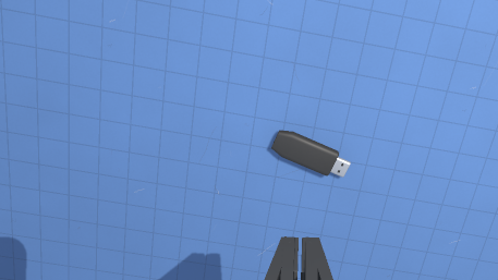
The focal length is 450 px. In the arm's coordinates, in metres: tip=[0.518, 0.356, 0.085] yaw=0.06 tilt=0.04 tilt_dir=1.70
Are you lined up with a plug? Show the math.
Plug: at (309, 154)
Where the gripper would land: (302, 173)
Error right in the picture ≈ 0.004 m
Error up in the picture ≈ 0.012 m
Picture right, in the arm's axes = (cos(yaw), sin(yaw)) = (cos(0.06), sin(0.06)) = (0.998, 0.060)
Picture up, in the arm's axes = (-sin(yaw), cos(yaw)) = (-0.060, 0.998)
Move = error right · picture right + error up · picture up = 0.004 · (0.998, 0.060) + 0.012 · (-0.060, 0.998) = (0.003, 0.012) m
New position = tip + move = (0.518, 0.356) + (0.003, 0.012) = (0.521, 0.368) m
Distance to move = √(0.003² + 0.012²) = 0.012 m
Lined up (within 0.02 m)? 0.012 < 0.02, so yes
